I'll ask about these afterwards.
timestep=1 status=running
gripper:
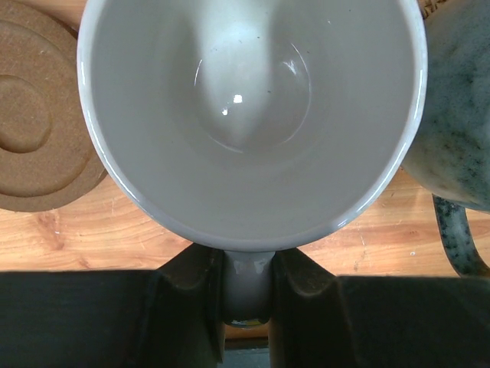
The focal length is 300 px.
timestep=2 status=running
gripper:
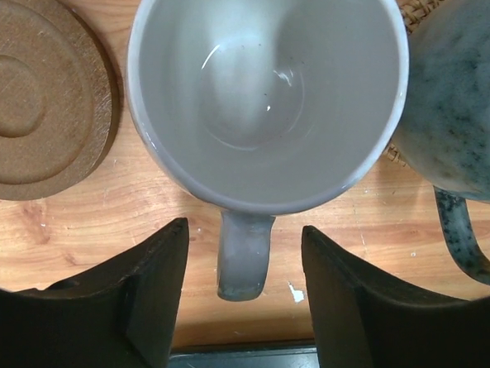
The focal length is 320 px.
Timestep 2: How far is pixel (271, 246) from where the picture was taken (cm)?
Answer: Approx. 20.2 centimetres.
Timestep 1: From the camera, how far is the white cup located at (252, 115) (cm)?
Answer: Approx. 13.3 centimetres.
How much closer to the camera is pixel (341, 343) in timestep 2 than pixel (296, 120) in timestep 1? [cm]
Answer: 4.5 centimetres.
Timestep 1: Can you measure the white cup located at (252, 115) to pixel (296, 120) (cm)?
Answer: Approx. 1.9 centimetres.
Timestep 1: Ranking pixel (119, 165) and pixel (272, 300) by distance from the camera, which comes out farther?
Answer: Pixel (272, 300).
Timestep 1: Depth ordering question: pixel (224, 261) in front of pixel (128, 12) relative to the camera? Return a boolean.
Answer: False
